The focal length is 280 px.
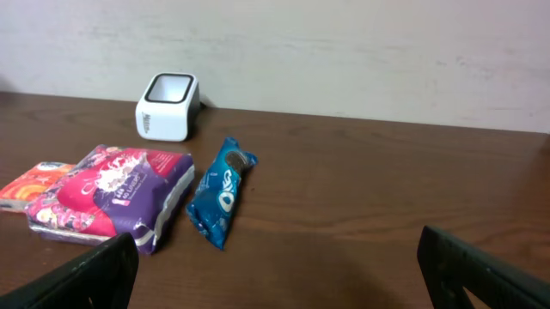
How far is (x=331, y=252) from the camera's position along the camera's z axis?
11.66 inches

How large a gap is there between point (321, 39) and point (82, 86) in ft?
1.723

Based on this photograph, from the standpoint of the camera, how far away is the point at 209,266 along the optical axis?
0.905 feet

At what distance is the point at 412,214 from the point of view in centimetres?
35.3

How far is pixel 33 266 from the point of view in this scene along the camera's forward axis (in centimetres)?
26.6

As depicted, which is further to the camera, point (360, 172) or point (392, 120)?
point (392, 120)

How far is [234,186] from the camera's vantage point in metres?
0.347

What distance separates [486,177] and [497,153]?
0.351 ft

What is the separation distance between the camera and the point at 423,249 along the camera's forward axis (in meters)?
0.093

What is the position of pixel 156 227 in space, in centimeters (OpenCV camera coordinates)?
(-11.5, 7.3, 27.6)

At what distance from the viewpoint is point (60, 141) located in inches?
18.19

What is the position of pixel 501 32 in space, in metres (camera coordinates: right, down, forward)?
(0.409, -0.217, 0.494)

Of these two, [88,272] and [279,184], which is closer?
[88,272]

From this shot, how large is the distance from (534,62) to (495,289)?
0.658 metres

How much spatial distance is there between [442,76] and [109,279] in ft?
2.053

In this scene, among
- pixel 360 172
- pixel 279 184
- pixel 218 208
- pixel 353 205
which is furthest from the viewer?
pixel 360 172

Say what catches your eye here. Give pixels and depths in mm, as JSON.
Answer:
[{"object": "blue cookie pack", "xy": [222, 193], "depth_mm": 326}, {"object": "scanner", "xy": [168, 105], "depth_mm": 457}, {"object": "purple pack", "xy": [113, 193], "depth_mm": 280}]

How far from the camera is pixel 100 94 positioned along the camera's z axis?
2.033 feet
